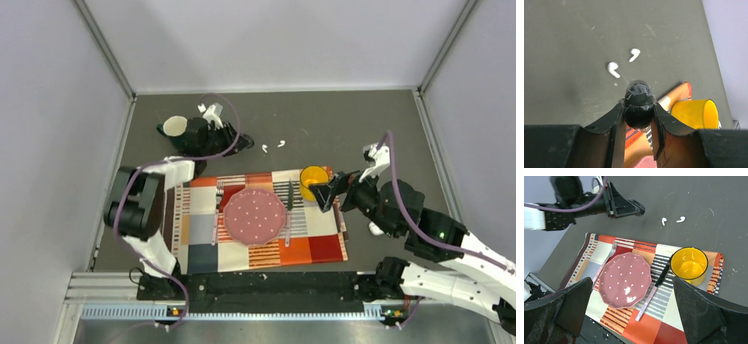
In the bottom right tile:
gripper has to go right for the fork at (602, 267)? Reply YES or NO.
NO
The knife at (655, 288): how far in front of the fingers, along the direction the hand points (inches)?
5.0 inches
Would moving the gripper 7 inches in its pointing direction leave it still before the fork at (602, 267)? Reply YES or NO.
YES
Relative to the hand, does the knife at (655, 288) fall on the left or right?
Right
